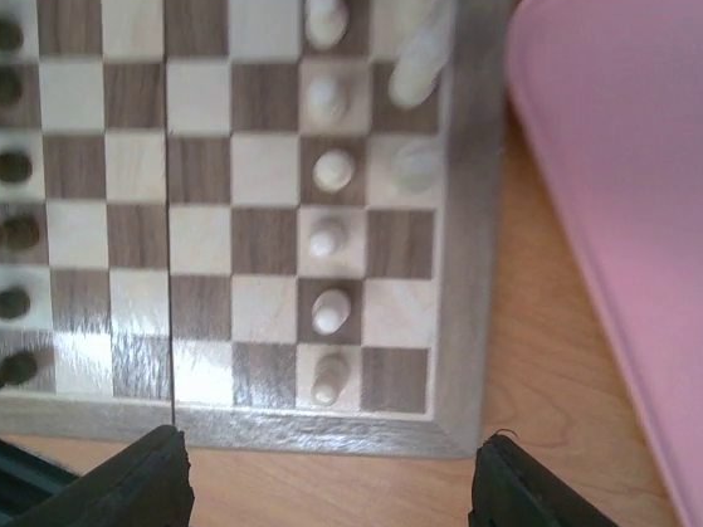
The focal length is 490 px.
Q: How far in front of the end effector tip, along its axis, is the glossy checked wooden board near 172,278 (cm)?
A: 13.0 cm.
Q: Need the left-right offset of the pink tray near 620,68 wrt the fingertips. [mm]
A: Right 125 mm.
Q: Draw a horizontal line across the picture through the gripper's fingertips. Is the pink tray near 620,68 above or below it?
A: Above.
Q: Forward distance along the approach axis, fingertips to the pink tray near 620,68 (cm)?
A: 16.9 cm.
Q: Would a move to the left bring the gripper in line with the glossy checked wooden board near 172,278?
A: Yes.
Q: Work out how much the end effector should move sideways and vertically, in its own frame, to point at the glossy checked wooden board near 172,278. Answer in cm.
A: Left 7.5 cm, down 2.3 cm.
